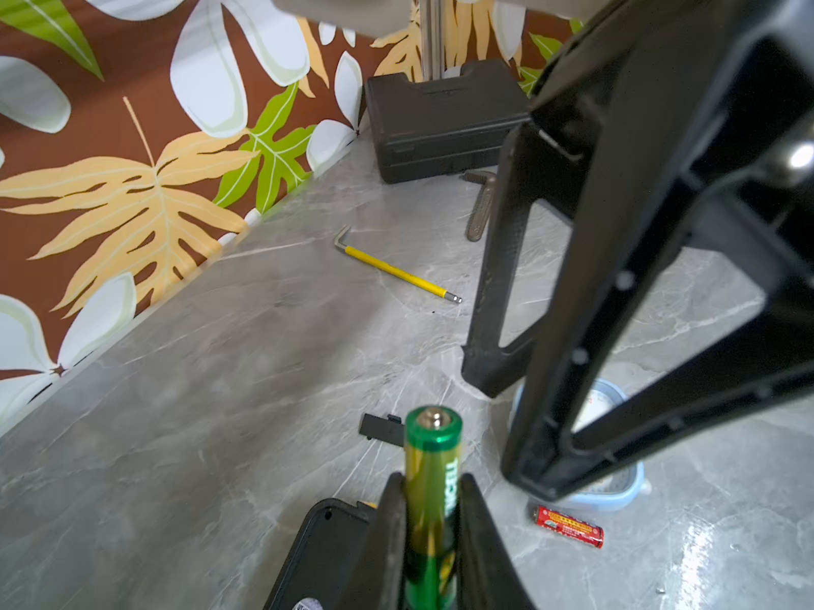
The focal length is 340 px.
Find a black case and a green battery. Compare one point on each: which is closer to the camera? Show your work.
Black case: at (443, 123), depth ≈ 46.8 cm
Green battery: at (433, 426), depth ≈ 7.6 cm
Depths: 7.6 < 46.8
Closer to the camera: green battery
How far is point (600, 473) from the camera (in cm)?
7.1
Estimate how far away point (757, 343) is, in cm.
6.5
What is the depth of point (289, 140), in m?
0.499
